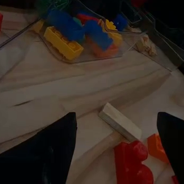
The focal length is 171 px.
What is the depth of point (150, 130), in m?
0.333
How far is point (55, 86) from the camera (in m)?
0.267
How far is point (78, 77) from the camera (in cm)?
31.3
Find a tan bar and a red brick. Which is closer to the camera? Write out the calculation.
Tan bar: at (119, 121), depth ≈ 27.9 cm
Red brick: at (133, 160), depth ≈ 22.6 cm
Comparison: 22.6 < 27.9
Closer: red brick
